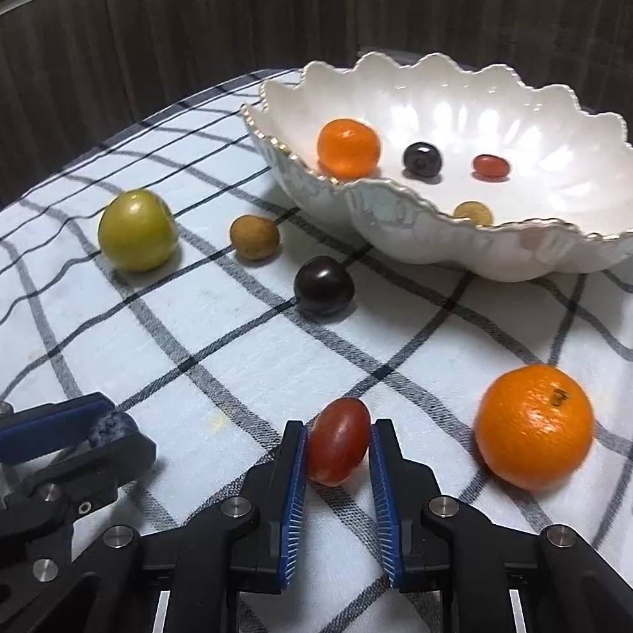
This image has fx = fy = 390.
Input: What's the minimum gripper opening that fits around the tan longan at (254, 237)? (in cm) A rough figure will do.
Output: 3 cm
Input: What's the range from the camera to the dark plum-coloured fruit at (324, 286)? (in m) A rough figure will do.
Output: 0.18 m
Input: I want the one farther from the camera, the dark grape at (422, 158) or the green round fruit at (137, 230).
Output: The dark grape
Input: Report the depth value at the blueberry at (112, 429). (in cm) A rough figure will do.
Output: 12 cm
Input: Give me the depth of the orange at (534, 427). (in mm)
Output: 113 mm
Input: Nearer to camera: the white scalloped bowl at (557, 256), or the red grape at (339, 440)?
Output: The red grape
